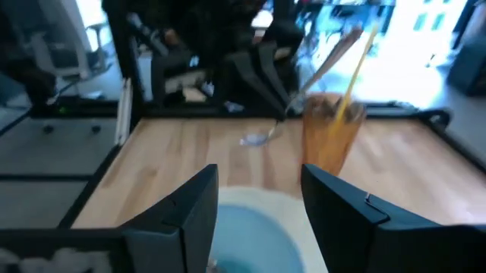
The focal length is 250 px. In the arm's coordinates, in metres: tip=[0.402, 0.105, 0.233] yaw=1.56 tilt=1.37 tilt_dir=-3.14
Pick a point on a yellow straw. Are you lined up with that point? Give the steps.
Yellow straw: at (345, 102)
Going straight down, the gripper lands: below the image
Error right in the image ≈ 0.140 m
Error up in the image ≈ 0.261 m
Image right, in the arm's axes = (cos(yaw), sin(yaw)) = (cos(1.56), sin(1.56)) = (0.011, 1.000)
Image up, in the arm's axes = (-sin(yaw), cos(yaw)) = (-1.000, 0.011)
Move = error right · image right + error up · image up = 0.140 · (0.011, 1.000) + 0.261 · (-1.000, 0.011) = (-0.259, 0.143) m
Goal = tip + move = (0.402, 0.105) + (-0.259, 0.143) = (0.143, 0.248) m
Distance to move = √((-0.259)² + 0.143²) = 0.296 m
Lined up (within 0.02 m)? 0.296 ≥ 0.02, so no
